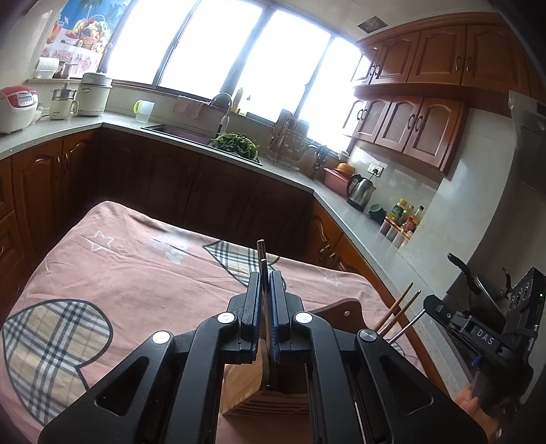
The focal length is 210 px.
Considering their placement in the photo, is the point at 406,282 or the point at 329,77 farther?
the point at 329,77

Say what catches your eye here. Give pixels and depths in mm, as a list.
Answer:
- pink heart-patterned table (119, 273): 287 mm

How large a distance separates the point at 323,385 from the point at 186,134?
1.588 m

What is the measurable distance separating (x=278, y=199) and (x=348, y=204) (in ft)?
1.683

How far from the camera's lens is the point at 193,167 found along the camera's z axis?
1.150m

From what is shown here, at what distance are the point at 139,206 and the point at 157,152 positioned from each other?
15.03 inches

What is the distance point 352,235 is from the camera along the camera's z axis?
840mm

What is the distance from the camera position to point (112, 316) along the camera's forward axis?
0.720 ft

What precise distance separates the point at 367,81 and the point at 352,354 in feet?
5.830

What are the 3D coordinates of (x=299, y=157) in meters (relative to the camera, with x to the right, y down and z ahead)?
(0.287, -0.520, 1.578)

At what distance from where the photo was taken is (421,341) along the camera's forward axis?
384mm

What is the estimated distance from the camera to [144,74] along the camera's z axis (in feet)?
4.460

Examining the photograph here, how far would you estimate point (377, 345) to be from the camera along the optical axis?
60mm

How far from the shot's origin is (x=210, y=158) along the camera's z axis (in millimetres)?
1135

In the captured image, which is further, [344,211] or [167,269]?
[344,211]

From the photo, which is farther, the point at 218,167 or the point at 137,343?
the point at 218,167

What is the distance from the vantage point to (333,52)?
57.98 inches

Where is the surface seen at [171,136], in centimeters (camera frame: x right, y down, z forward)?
(-55.5, -53.6, 112.2)
